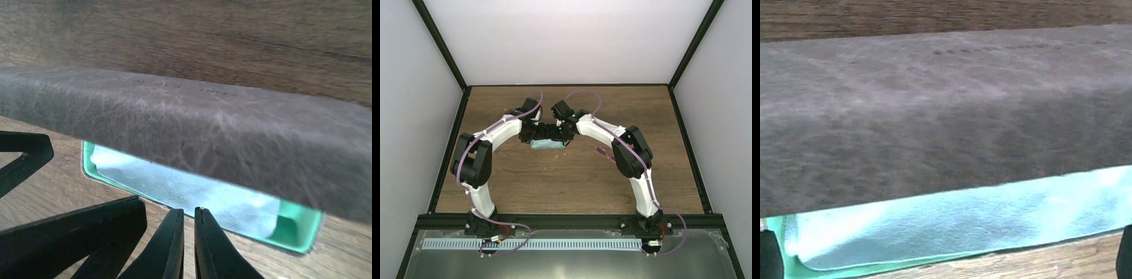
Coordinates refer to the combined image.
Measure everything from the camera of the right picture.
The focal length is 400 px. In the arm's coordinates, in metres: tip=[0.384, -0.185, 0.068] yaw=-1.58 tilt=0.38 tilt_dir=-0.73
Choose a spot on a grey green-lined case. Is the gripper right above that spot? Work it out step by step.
Grey green-lined case: at (944, 103)
Where the gripper would land: (910, 176)
Offset right in the image ≈ -0.007 m (measured in the arm's xy plane; from this camera angle, the point appears right of the landing spot)
Offset up in the image ≈ 0.040 m
Image right, in the arm's axes = (cos(yaw), sin(yaw)) = (cos(-1.58), sin(-1.58)) = (-0.009, -1.000)
Image up, in the arm's axes = (-sin(yaw), cos(yaw)) = (1.000, -0.009)
Move = offset right × image right + offset up × image up = -0.007 × (-0.009, -1.000) + 0.040 × (1.000, -0.009) = (0.040, 0.007) m
Target = tip + move = (0.384, -0.185) + (0.040, 0.007) = (0.424, -0.178) m
Distance to move = √(0.040² + 0.007²) = 0.041 m
Lined up (within 0.02 m)? 0.041 ≥ 0.02, so no
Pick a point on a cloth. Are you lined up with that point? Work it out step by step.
Cloth: at (974, 215)
Where the gripper would land: (910, 176)
Offset right in the image ≈ 0.022 m
Offset up in the image ≈ -0.014 m
Image right, in the arm's axes = (cos(yaw), sin(yaw)) = (cos(-1.58), sin(-1.58)) = (-0.009, -1.000)
Image up, in the arm's axes = (-sin(yaw), cos(yaw)) = (1.000, -0.009)
Move = offset right × image right + offset up × image up = 0.022 × (-0.009, -1.000) + (-0.014) × (1.000, -0.009) = (-0.014, -0.022) m
Target = tip + move = (0.384, -0.185) + (-0.014, -0.022) = (0.370, -0.207) m
Distance to move = √((-0.014)² + (-0.022)²) = 0.026 m
Lined up (within 0.02 m)? 0.026 ≥ 0.02, so no
